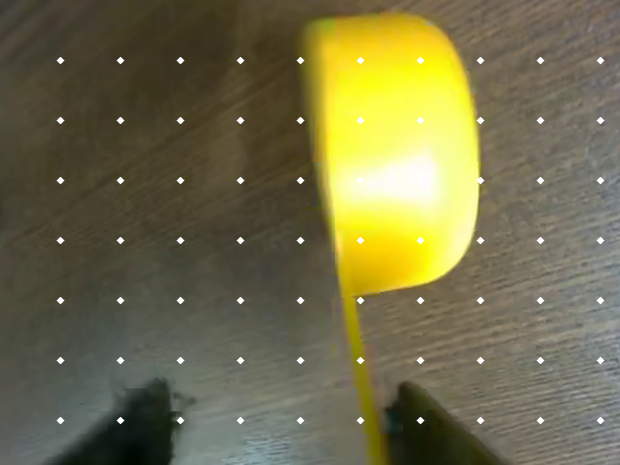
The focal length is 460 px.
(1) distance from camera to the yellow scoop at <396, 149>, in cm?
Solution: Looks like 9.5 centimetres.
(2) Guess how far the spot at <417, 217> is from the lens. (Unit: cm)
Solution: Its depth is about 9.8 centimetres.
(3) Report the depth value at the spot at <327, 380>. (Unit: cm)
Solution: Roughly 16.1 centimetres from the viewpoint.
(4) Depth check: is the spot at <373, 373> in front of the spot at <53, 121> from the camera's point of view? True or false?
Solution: true
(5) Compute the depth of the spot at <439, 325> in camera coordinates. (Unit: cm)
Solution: I'd say 14.4 centimetres.
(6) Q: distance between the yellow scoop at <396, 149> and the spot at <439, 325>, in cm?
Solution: Estimated: 7.1 centimetres.
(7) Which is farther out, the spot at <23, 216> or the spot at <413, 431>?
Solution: The spot at <23, 216> sits farther back.
